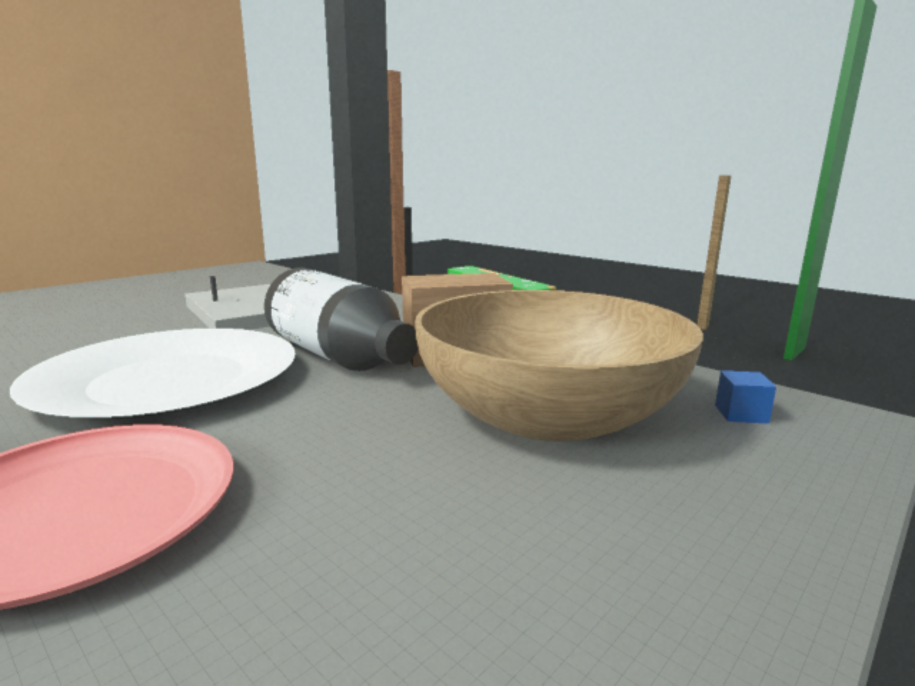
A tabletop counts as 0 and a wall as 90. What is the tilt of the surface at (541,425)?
Roughly 49°
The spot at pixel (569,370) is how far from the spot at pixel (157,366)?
Roughly 32.8 cm
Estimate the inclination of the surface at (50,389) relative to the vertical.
Roughly 78°
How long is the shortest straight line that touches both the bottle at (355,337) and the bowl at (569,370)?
Roughly 1.5 cm
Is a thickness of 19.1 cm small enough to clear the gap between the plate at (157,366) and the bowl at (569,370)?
No
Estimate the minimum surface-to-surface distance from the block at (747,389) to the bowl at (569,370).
Roughly 3.3 cm
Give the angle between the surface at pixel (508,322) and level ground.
Roughly 67°
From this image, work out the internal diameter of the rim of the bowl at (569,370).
Roughly 16.7 cm
